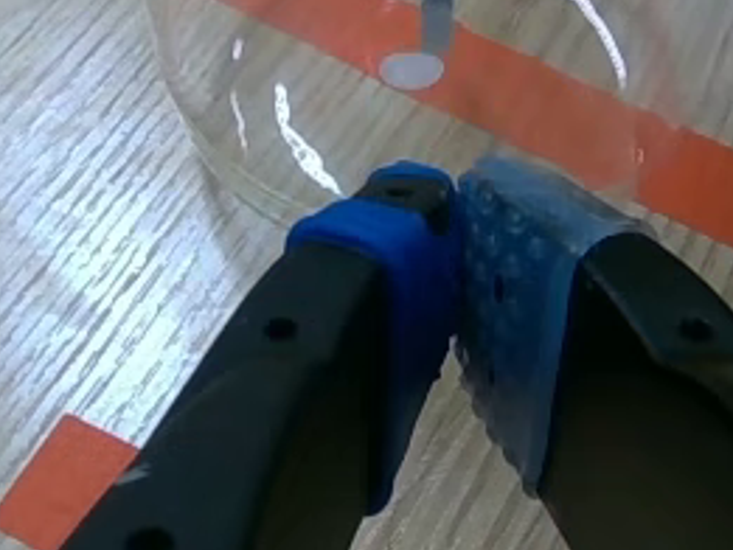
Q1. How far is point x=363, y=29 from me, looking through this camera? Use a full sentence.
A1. Point x=363, y=29 appears at a camera distance of 21.0 centimetres.

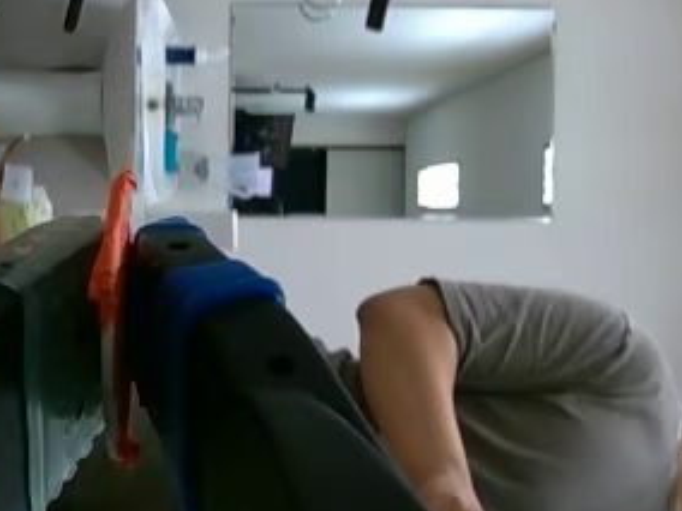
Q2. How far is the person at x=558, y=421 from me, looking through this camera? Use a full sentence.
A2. The person at x=558, y=421 appears at a camera distance of 103.2 centimetres.

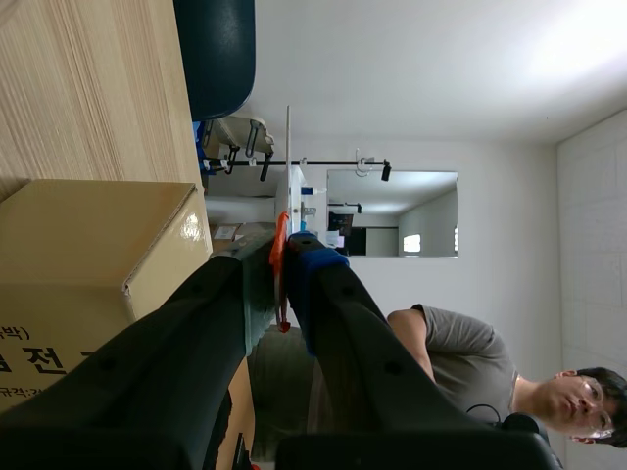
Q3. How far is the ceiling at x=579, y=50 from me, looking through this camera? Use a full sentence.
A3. The ceiling at x=579, y=50 appears at a camera distance of 151.0 centimetres.

